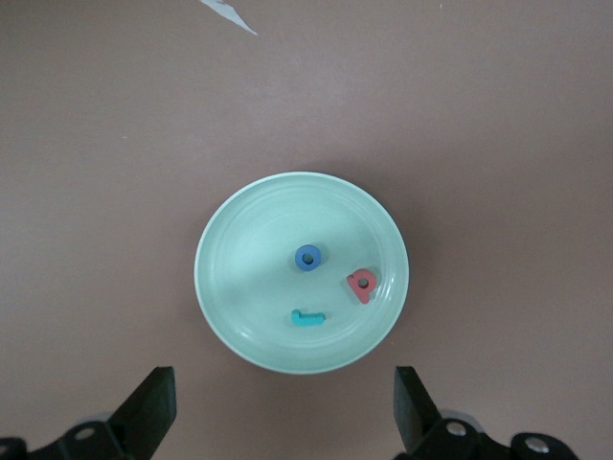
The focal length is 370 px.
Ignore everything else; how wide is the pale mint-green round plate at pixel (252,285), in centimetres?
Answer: roughly 19.9 centimetres
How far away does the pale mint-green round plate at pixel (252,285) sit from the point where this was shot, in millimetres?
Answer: roughly 368 millimetres
